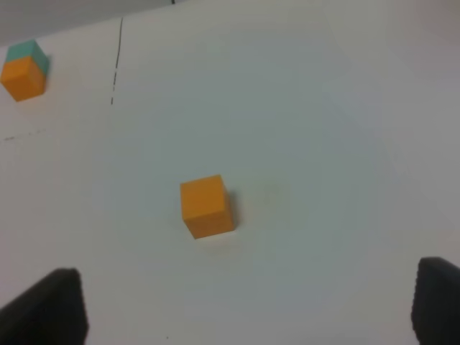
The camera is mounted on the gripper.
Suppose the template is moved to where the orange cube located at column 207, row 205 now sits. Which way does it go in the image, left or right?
right

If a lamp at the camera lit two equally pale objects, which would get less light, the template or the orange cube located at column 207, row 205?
the template

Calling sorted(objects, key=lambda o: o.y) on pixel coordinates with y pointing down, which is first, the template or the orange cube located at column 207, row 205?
the template

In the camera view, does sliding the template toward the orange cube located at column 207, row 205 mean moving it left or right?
right

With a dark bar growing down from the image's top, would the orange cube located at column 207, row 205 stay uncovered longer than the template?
yes

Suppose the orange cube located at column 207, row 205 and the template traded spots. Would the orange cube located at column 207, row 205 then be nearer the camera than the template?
no

